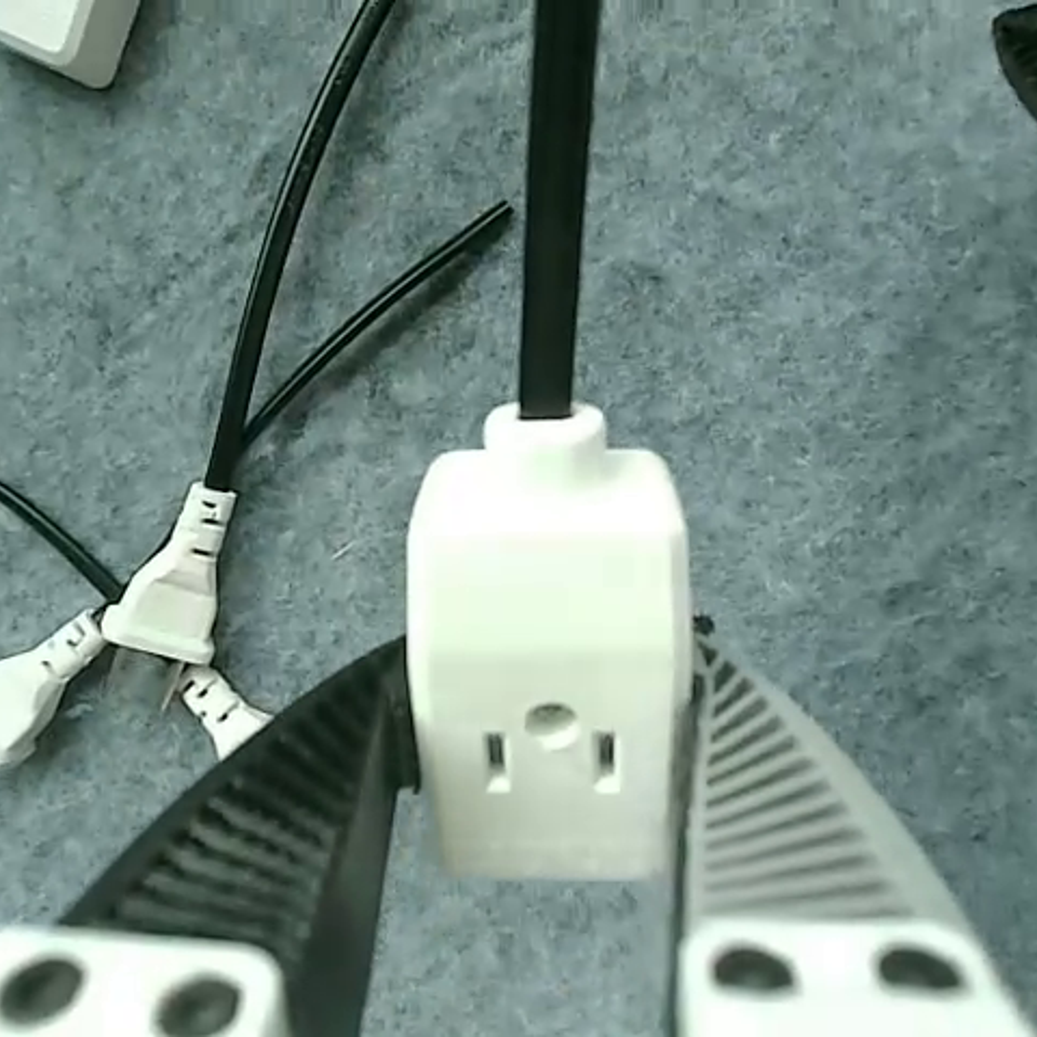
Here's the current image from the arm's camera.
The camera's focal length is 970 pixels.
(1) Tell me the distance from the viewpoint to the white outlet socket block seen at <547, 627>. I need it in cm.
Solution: 10.9 cm
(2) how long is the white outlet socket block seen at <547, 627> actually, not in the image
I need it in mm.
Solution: 55 mm
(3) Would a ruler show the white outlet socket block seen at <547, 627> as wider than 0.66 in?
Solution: yes
